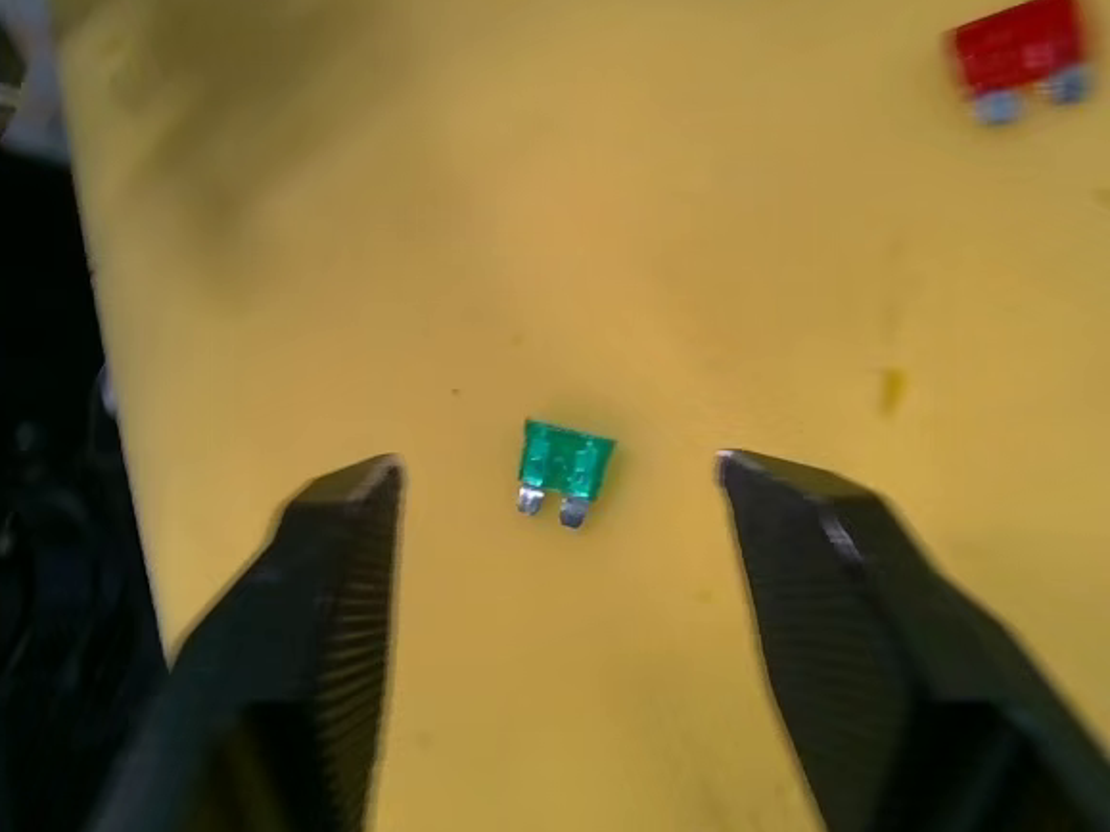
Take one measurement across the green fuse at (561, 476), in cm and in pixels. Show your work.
True span ≈ 1.7 cm
Opposite edges: (521, 466), (601, 486)
Span in pixels = √((601 − 521)² + (486 − 466)²) = 82 px
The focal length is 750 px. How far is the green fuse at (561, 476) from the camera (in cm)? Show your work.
Distance = focal length × true span / span in pixels = 750 × 1.7 / 82 = 15.5 cm
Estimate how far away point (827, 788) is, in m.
0.075
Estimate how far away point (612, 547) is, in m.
0.141
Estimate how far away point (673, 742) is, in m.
0.110
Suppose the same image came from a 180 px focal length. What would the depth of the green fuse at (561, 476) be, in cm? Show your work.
Distance = focal length × true span / span in pixels = 180 × 1.7 / 82 = 3.7 cm
